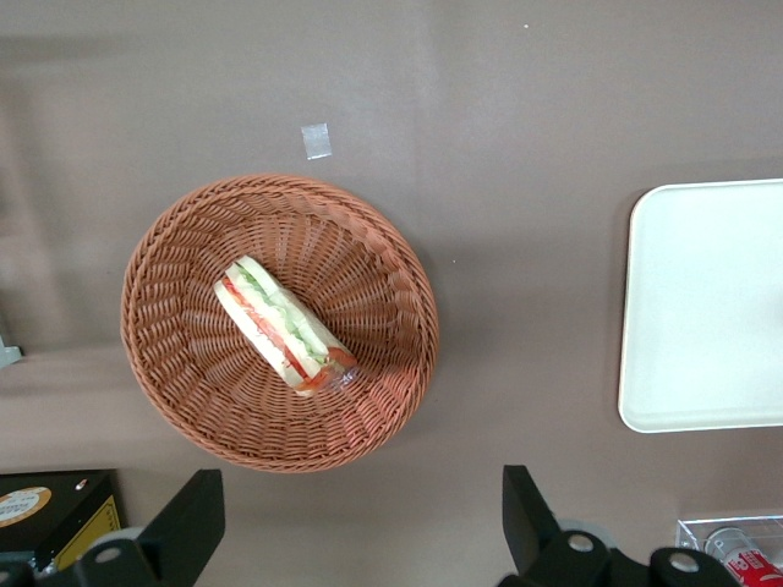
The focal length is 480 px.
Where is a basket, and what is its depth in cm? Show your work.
Location: (184, 367)
Endpoints: (120, 324), (437, 324)
Span in the image = 437 - 120 = 317 px
Actual span ≈ 29.5 cm
Depth = focal length × actual span / span in the image = 480 × 29.5 / 317 = 44.7 cm
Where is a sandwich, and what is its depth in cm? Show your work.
Location: (283, 328)
Endpoints: (259, 353), (306, 307)
Span in the image = √((306 - 259)² + (353 - 307)²) = 66 px
Actual span ≈ 5.5 cm
Depth = focal length × actual span / span in the image = 480 × 5.5 / 66 = 40.0 cm
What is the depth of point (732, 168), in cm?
45.4
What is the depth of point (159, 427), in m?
0.53
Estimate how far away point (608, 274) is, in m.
0.48
